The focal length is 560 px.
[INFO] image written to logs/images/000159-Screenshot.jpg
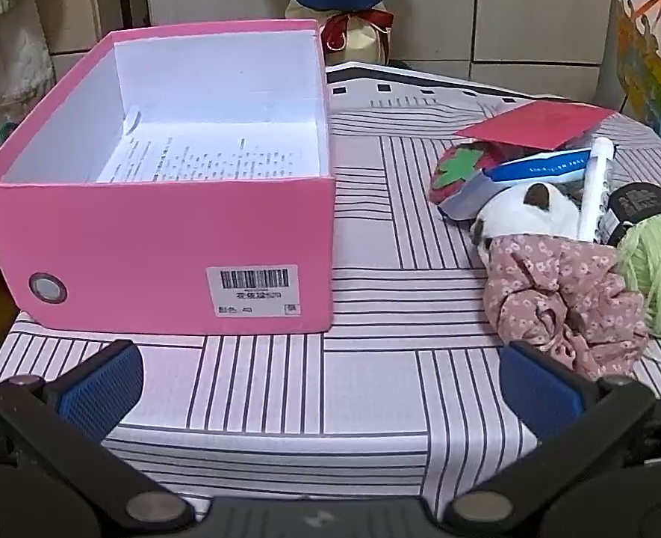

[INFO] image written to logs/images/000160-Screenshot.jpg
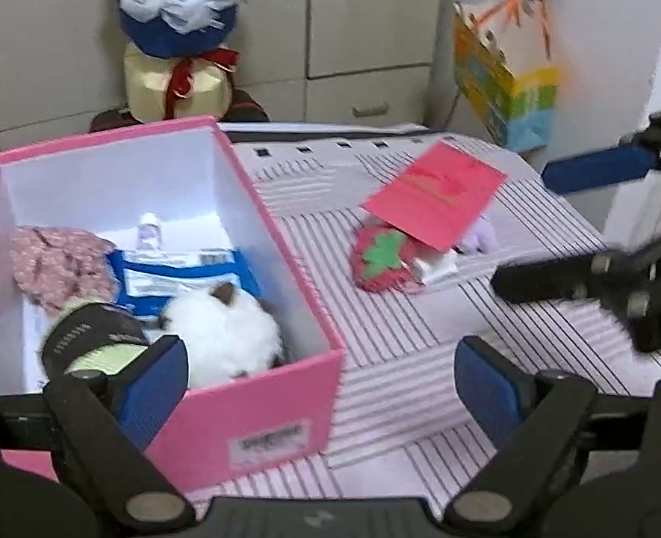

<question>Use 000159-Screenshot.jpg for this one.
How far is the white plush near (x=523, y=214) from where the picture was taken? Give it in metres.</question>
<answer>about 0.337 m</answer>
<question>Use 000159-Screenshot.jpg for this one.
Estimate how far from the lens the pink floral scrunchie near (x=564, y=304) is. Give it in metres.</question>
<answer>about 0.312 m</answer>
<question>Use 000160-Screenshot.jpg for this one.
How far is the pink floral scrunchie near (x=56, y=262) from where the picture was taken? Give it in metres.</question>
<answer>about 0.403 m</answer>
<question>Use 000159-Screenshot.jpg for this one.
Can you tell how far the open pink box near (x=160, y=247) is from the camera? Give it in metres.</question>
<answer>about 0.292 m</answer>
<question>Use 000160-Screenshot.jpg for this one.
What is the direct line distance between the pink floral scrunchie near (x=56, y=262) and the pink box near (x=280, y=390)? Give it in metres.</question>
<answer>about 0.228 m</answer>
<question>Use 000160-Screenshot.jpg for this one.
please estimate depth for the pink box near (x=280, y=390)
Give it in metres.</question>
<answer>about 0.293 m</answer>
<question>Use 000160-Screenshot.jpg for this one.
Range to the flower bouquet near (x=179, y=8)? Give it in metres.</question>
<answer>about 0.749 m</answer>
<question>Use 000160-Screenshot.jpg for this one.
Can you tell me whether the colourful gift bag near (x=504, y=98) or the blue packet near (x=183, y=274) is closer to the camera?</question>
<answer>the blue packet</answer>
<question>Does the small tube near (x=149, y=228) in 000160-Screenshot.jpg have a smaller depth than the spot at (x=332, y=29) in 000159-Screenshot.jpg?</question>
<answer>yes</answer>
